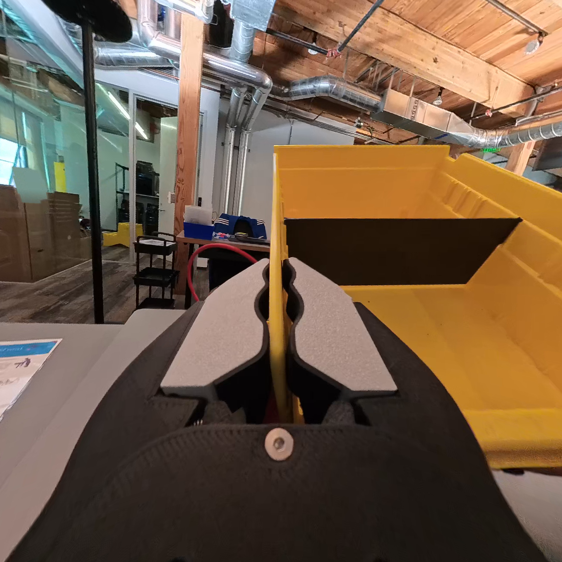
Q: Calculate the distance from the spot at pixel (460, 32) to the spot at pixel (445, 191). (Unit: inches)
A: 166.6 in.
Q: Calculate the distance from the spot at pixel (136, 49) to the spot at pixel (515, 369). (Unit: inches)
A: 161.7 in.
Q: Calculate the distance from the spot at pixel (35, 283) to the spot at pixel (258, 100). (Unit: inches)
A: 131.0 in.
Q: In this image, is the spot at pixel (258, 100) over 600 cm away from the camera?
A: No.
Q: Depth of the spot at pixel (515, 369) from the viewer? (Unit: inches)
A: 6.9 in.
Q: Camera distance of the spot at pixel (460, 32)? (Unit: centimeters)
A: 276.9 cm.
